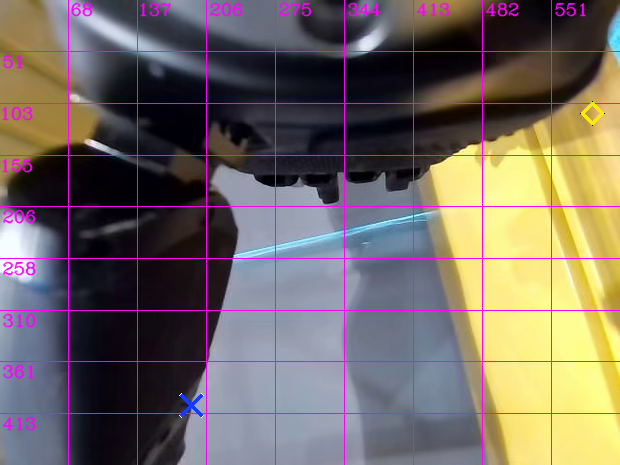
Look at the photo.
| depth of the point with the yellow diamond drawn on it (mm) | 122 |
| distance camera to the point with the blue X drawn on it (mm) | 77 |
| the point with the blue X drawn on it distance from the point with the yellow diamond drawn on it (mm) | 185 |
